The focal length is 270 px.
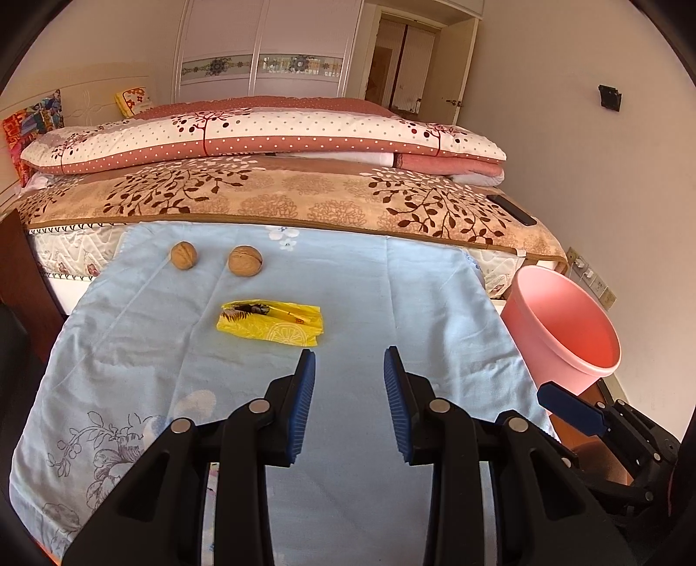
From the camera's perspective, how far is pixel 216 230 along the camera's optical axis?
336 mm

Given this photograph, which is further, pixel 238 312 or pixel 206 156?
pixel 206 156

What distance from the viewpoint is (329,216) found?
18.27 inches

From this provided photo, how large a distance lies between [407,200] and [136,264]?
492mm

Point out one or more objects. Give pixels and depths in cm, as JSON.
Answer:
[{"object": "blue cloth", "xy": [369, 296], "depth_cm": 30.3}]

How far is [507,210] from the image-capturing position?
60.5cm

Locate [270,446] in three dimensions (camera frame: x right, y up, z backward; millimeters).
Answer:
(-23, -46, -65)

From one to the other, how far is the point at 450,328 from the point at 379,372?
0.105 m

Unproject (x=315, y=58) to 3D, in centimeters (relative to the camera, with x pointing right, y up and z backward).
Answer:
(-30.9, 211.3, -178.6)

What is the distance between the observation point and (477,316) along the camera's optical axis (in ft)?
0.977

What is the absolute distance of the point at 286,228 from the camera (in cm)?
35.9

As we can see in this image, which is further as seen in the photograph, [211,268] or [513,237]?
[513,237]

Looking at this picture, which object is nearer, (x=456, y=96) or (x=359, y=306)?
(x=359, y=306)

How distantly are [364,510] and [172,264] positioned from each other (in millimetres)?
328

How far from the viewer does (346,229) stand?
1.541ft

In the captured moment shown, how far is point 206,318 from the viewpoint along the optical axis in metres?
0.236

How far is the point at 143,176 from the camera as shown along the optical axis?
1.540 ft

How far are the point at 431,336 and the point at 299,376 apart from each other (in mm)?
201
